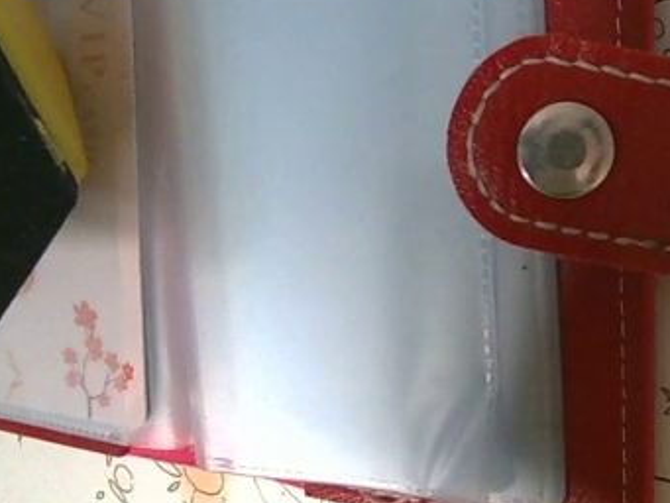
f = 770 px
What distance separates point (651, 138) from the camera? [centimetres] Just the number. 7.5
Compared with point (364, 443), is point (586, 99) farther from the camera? No.
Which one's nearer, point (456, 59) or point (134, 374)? point (456, 59)
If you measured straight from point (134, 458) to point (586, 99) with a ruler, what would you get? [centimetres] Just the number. 12.6
